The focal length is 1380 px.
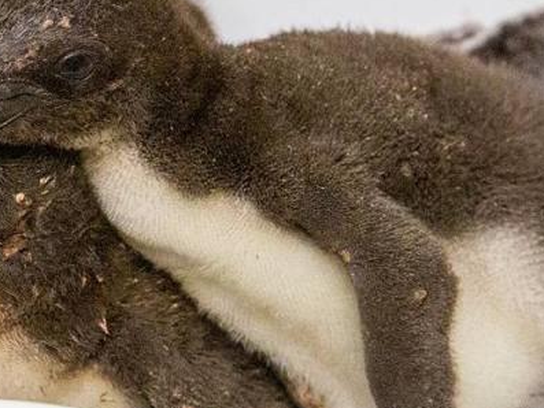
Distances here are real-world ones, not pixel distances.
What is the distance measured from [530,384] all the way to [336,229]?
5.2 inches

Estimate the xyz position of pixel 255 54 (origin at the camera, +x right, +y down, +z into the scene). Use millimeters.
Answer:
(-7, -65, 608)

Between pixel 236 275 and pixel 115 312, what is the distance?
56mm

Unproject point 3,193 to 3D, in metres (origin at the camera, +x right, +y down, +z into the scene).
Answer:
(-0.11, 0.00, 0.55)

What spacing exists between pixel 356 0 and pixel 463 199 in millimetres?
391

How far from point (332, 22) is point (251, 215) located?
438 millimetres

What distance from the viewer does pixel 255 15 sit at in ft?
3.26

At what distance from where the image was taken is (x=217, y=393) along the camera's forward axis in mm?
593

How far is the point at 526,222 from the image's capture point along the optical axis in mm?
617

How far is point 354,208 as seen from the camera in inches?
22.3

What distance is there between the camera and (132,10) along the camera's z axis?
0.53m

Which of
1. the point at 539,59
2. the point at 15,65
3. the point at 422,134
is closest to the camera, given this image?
the point at 15,65

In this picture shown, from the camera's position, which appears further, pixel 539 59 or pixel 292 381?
pixel 539 59

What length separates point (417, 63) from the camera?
0.65m

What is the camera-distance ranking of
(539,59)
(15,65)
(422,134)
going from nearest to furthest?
(15,65) < (422,134) < (539,59)

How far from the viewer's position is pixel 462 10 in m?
0.94

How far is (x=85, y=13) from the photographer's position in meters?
0.52

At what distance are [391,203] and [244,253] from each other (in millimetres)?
64

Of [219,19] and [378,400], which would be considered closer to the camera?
[378,400]

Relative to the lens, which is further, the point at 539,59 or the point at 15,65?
the point at 539,59

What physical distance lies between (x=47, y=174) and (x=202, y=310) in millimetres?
101

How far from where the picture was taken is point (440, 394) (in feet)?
1.84

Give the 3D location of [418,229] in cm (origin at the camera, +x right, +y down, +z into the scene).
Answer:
(6, 1, 58)
